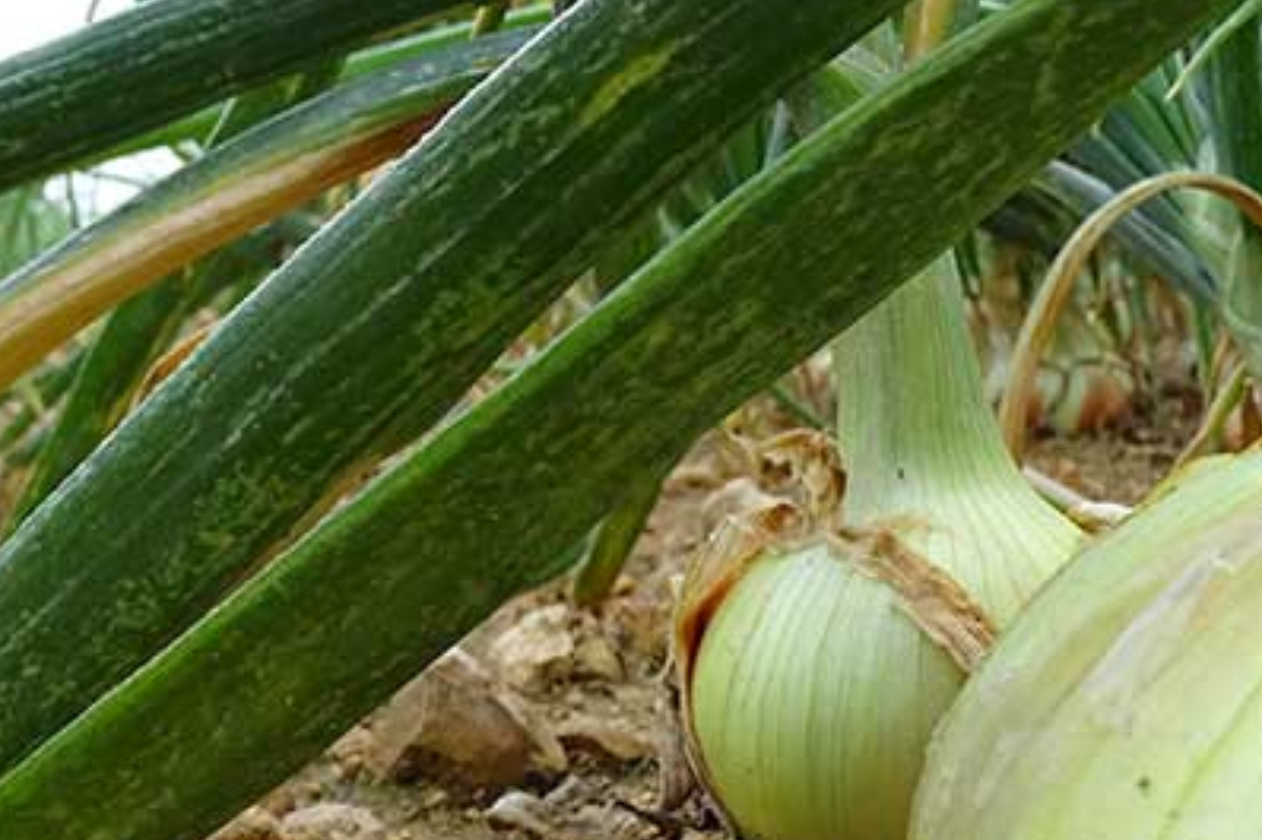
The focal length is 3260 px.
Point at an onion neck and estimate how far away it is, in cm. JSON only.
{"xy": [914, 404], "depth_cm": 57.1}
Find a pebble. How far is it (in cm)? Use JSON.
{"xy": [458, 736], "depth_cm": 64.3}
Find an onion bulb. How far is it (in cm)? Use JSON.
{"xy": [864, 597], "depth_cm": 54.2}
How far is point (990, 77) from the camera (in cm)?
36.6
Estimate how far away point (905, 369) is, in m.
0.573
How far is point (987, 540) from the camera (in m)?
0.551
